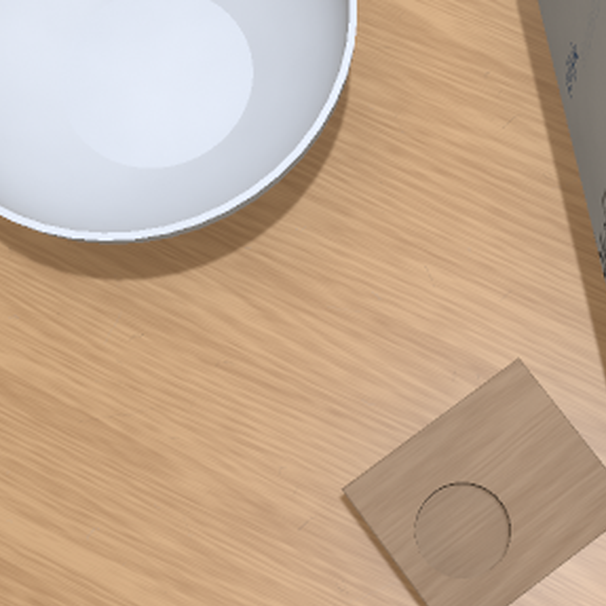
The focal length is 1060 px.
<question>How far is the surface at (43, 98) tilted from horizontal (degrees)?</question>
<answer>about 30°</answer>
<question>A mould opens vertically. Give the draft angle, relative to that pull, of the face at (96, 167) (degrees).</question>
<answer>about 60°</answer>
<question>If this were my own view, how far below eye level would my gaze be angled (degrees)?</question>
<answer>about 72°</answer>
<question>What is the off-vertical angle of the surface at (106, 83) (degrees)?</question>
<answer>about 90°</answer>
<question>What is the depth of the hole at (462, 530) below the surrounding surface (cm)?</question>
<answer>about 0.6 cm</answer>
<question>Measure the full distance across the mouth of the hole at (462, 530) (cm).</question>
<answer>about 3.0 cm</answer>
